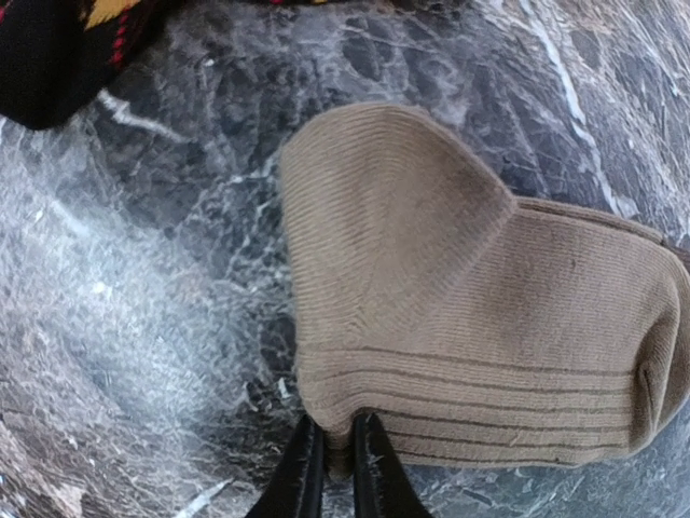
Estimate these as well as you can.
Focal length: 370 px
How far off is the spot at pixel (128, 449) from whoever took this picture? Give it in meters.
around 0.089 meters
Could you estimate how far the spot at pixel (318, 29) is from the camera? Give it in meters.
around 0.086 meters
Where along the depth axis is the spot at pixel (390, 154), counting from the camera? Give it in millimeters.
around 75 millimeters
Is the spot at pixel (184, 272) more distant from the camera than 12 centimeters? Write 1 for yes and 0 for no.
0
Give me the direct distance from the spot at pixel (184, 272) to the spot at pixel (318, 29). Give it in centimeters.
around 7.3 centimeters
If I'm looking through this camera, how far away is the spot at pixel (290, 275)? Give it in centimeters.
around 9.1 centimeters
